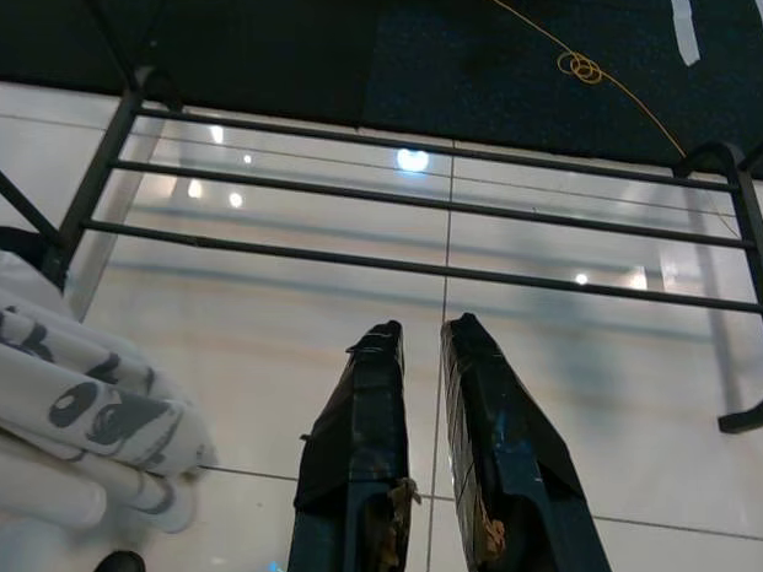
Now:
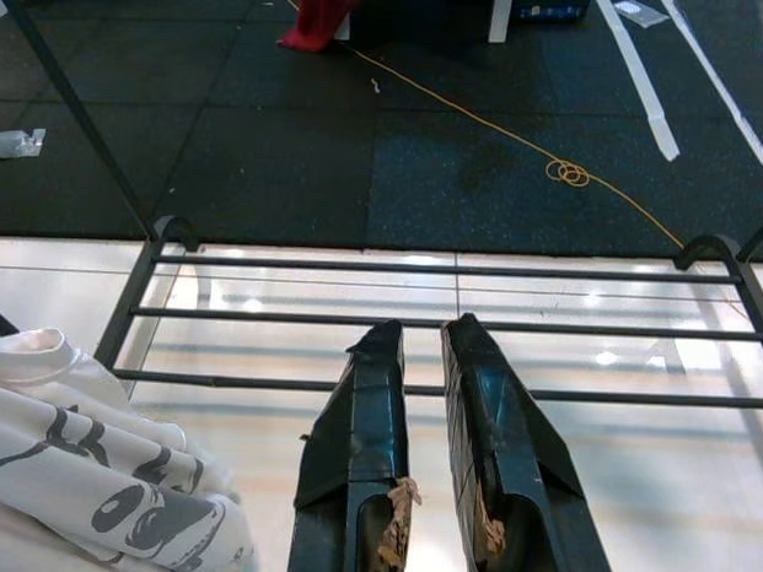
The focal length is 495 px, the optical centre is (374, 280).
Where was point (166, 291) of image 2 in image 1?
[148, 146]
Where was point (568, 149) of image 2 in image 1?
[584, 41]
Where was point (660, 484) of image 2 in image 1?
[623, 375]
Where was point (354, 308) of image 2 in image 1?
[346, 184]
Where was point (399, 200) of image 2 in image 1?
[401, 79]
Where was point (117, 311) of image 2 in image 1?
[92, 165]
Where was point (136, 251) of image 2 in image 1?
[113, 106]
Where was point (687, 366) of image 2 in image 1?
[666, 273]
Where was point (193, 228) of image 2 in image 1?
[176, 87]
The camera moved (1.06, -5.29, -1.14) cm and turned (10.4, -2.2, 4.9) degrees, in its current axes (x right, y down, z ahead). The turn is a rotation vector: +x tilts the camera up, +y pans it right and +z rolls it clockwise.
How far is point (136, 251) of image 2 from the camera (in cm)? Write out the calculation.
Same point in image 1: (113, 106)
Lens distortion: small
With the camera's turn undone = (113, 106) rotated by (-10.4, 2.2, -4.9) degrees = (138, 224)
Disparity in y = 224 - 251 = -27 px
Pixels from centre = 224 - 280 = -56 px
Depth = (focal length * move down - pixels from centre * move ahead) / disparity = (495 * (-5.29) - (-56) * (-1.14)) / (-27) = (-2618.55 - 63.84) / (-27) = -2682.39 / (-27) = 99.3 cm
